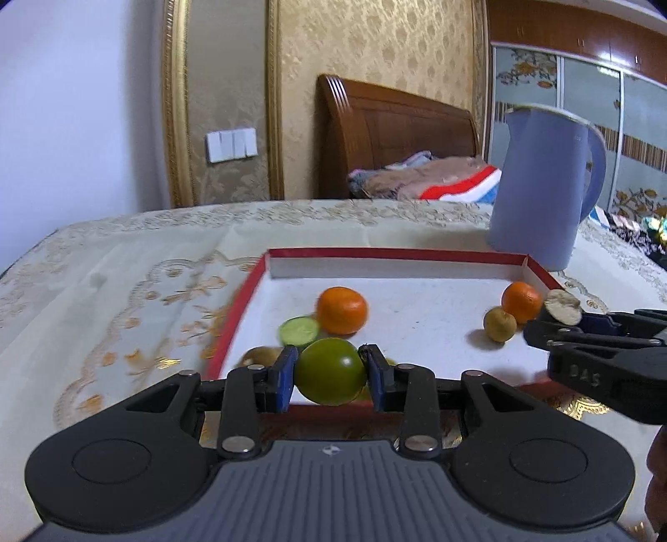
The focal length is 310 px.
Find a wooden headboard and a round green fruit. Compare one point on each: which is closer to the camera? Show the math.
Wooden headboard: pixel (392, 125), depth ≈ 137.1 cm
Round green fruit: pixel (329, 377), depth ≈ 12.2 cm
Depths: 12.2 < 137.1
Closer to the camera: round green fruit
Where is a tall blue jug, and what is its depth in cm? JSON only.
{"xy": [542, 184], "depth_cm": 34.3}
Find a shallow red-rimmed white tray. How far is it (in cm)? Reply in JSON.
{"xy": [375, 253], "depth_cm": 33.3}
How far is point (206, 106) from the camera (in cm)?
75.2
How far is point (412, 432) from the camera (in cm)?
6.4
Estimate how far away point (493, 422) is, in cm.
6.2
